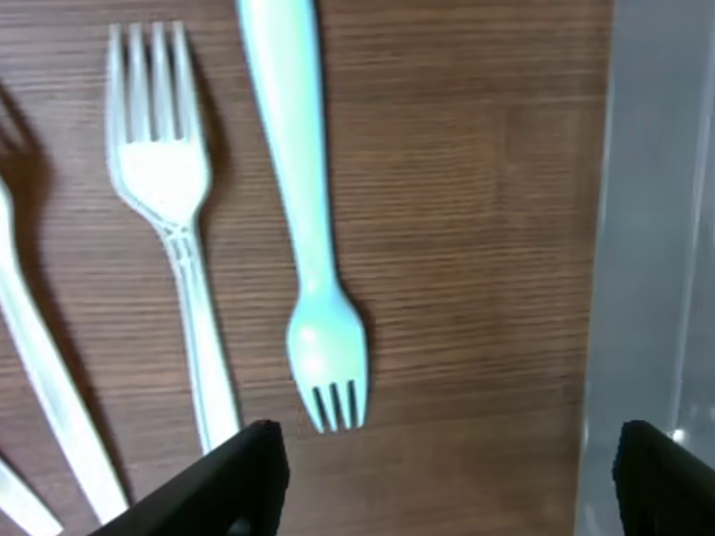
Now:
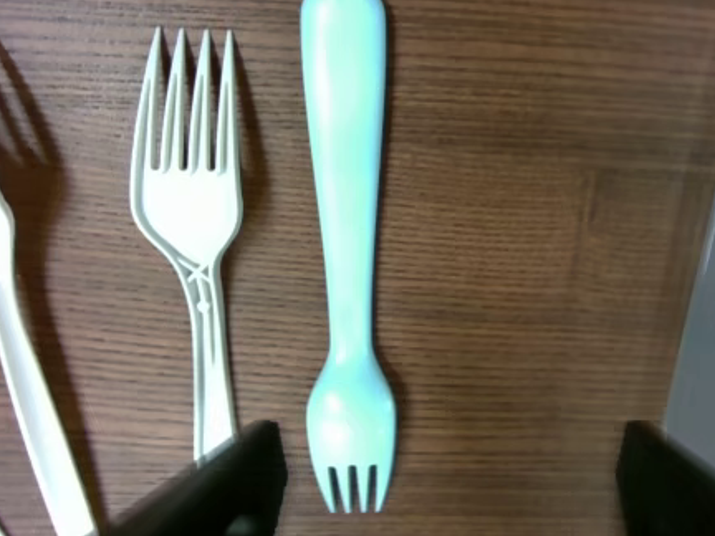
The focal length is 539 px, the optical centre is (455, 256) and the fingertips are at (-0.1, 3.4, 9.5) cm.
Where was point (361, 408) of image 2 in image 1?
[334, 336]
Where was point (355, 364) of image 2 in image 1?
[324, 298]
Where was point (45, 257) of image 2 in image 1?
[38, 236]
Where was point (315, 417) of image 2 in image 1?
[295, 349]
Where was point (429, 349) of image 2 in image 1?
[386, 278]
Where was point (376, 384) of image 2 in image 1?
[345, 313]
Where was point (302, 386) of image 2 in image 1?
[280, 323]
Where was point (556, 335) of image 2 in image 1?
[493, 252]
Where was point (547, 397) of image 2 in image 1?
[492, 307]
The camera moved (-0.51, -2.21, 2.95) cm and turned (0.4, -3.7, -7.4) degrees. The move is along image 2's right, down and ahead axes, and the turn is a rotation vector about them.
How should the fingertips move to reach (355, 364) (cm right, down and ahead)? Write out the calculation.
In image 1: (324, 298)
Lens distortion: small
Without the rotation = (324, 298) rotated by (-0.4, 3.7, 7.4) degrees = (356, 286)
Parallax in y = 286 - 364 = -78 px
Pixels from centre = 286 - 256 = 30 px
Depth = (focal length × move down - pixels from centre × move ahead) / parallax = (539 × (-2.21) - 30 × 2.95) / (-78) = (-1191.19 - 88.5) / (-78) = -1279.69 / (-78) = 16.4 cm
Right of the camera = (x - centre x) × depth / focal length = (355 - 455) × 16.4 / 539 = -3.0 cm
Down from the camera = (y - centre y) × depth / focal length = (364 - 256) × 16.4 / 539 = 3.3 cm
Offset = (right, down, depth) - fingertips = (-3.0, 3.3, 16.4) - (-0.1, 3.4, 9.5) = (-2.9, -0.1, 6.9) cm
Between the fingers? no
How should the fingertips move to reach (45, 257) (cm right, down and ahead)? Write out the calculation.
In image 1: (38, 236)
Lens distortion: small
Without the rotation = (38, 236) rotated by (-0.4, 3.7, 7.4) degrees = (97, 192)
Parallax in y = 192 - 257 = -65 px
Pixels from centre = 192 - 256 = -64 px
Depth = (focal length × move down - pixels from centre × move ahead) / parallax = (539 × (-2.21) - (-64) × 2.95) / (-65) = (-1191.19 - (-188.8)) / (-65) = -1002.39 / (-65) = 15.4 cm
Right of the camera ≈ -11.9 cm
Down from the camera ≈ 0.0 cm
Offset = (right, down, depth) - fingertips = (-11.9, 0.0, 15.4) - (-0.1, 3.4, 9.5) = (-11.8, -3.4, 5.9) cm
Between the fingers? no
